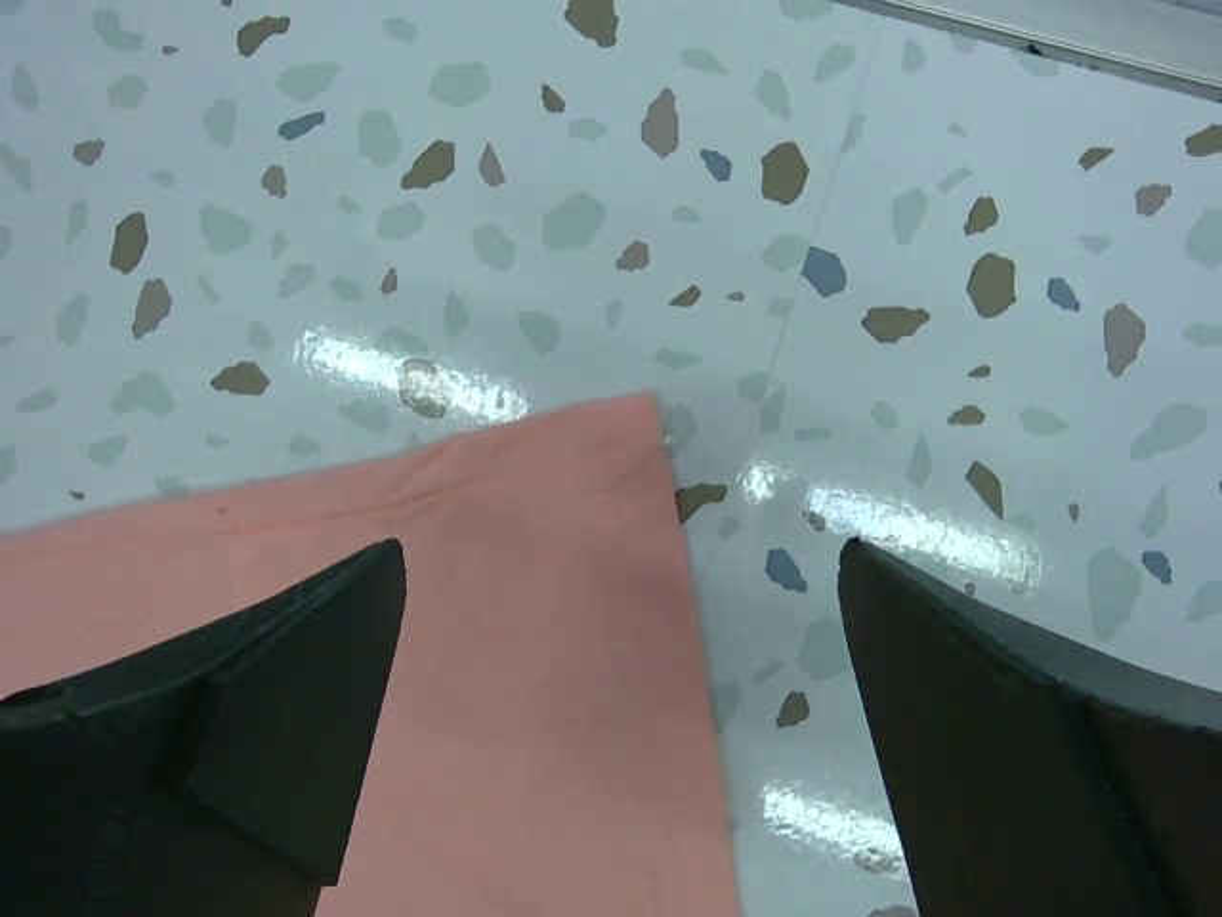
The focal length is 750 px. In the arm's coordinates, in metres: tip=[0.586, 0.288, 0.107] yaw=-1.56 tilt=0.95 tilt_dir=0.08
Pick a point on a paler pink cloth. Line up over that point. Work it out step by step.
Paler pink cloth: pixel (545, 778)
Spot straight below the gripper: (644, 547)
Error right in the picture ≈ -0.032 m
Error up in the picture ≈ -0.073 m
Picture right, in the arm's axes = (cos(yaw), sin(yaw)) = (cos(-1.56), sin(-1.56)) = (0.011, -1.000)
Picture up, in the arm's axes = (-sin(yaw), cos(yaw)) = (1.000, 0.011)
Move = error right × picture right + error up × picture up = -0.032 × (0.011, -1.000) + (-0.073) × (1.000, 0.011) = (-0.073, 0.031) m
New position = tip + move = (0.586, 0.288) + (-0.073, 0.031) = (0.513, 0.319) m
Length of the move = √((-0.073)² + 0.031²) = 0.079 m
Lined up to begin with (within 0.02 m)? 0.079 ≥ 0.02, so no
